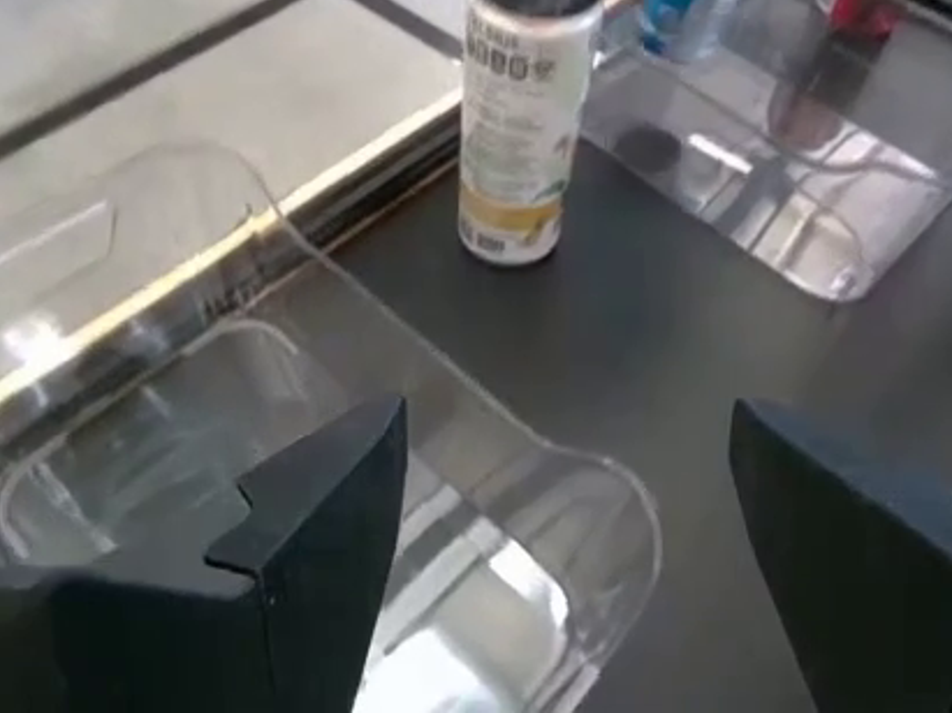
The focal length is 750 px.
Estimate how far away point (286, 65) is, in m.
1.804
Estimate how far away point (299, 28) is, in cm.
189.2
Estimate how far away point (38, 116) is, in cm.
167.3
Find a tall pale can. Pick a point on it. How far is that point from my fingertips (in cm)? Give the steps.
Where the fingertips would meet: pixel (572, 434), depth ≈ 11.0 cm
Tall pale can: pixel (524, 105), depth ≈ 32.2 cm
Ahead = object depth − fingertip depth = 32.2 − 11.0 = 21.2 cm
Right of the fingertips ≈ -0.1 cm
Down from the fingertips ≈ -10.4 cm
Distance = √(ahead² + right² + down²) = √(21.2² + (-0.1)² + (-10.4)²) = 23.6 cm
